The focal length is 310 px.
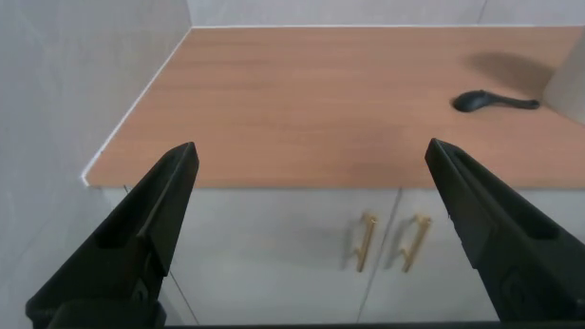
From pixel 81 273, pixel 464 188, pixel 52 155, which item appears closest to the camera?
pixel 81 273

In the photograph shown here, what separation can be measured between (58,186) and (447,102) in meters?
0.595

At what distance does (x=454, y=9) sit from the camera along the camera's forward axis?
2.674ft

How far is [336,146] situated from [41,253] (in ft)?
1.254

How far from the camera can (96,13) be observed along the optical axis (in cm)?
43.0

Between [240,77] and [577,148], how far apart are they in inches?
22.17

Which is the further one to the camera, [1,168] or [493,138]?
[493,138]

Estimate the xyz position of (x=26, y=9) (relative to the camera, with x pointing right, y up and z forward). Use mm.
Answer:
(-274, 159, 317)

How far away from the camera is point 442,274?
2.101ft

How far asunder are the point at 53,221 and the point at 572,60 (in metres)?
0.770

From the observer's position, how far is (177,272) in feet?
1.954

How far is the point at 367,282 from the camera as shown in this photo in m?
0.654

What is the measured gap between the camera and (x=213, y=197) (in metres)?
0.421

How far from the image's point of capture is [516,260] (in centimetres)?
8.1

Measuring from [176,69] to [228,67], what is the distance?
0.349ft

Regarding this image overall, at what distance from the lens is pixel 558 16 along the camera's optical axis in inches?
33.09

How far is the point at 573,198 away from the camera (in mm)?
464

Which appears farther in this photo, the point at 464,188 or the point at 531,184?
the point at 531,184

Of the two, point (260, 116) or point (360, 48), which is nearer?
point (260, 116)

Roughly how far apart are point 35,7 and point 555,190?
693 millimetres

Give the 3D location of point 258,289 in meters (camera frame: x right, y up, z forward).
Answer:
(-0.073, -0.266, 0.662)

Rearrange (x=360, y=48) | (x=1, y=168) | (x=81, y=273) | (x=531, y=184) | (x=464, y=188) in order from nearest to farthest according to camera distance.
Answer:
(x=81, y=273) → (x=464, y=188) → (x=1, y=168) → (x=531, y=184) → (x=360, y=48)

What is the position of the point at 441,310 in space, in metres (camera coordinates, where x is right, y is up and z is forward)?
(0.370, -0.364, 0.774)
